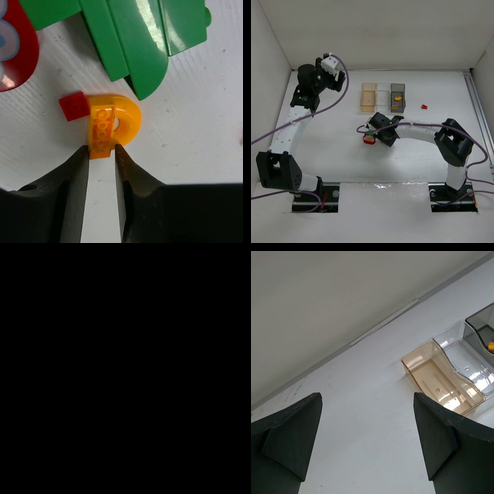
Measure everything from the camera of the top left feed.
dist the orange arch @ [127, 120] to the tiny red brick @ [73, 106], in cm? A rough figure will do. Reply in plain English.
The actual distance between the orange arch @ [127, 120] and the tiny red brick @ [73, 106] is close to 4 cm.
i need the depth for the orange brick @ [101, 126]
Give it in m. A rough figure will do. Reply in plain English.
The camera is separated from the orange brick @ [101, 126] by 0.14 m.
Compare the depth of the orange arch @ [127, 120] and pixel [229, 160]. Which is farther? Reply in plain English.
Given the orange arch @ [127, 120] and pixel [229, 160], the farther one from the lens is pixel [229, 160].
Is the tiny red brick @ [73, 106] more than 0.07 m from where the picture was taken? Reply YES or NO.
YES.
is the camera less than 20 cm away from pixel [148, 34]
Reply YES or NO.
YES.
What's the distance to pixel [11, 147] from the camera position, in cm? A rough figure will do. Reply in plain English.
The camera is separated from pixel [11, 147] by 14 cm.
